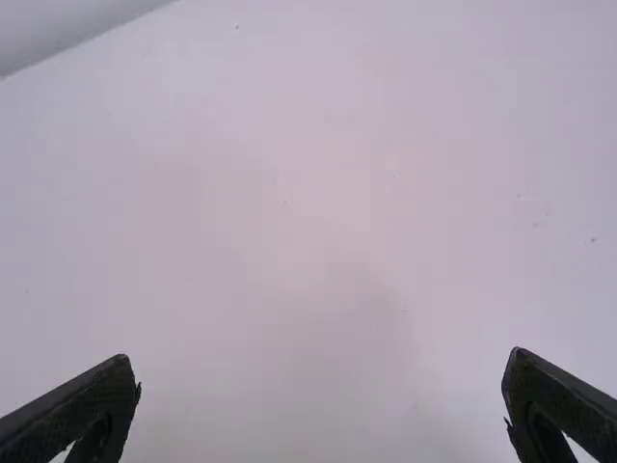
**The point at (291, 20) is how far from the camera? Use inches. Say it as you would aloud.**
eleven inches

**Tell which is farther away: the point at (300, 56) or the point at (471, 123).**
the point at (300, 56)

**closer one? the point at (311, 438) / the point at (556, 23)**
the point at (311, 438)

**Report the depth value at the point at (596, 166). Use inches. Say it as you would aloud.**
seven inches

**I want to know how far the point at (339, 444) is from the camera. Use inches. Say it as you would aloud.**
five inches

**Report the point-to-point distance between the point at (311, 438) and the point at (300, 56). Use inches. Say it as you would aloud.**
nine inches

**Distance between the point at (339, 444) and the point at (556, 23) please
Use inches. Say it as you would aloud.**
eleven inches

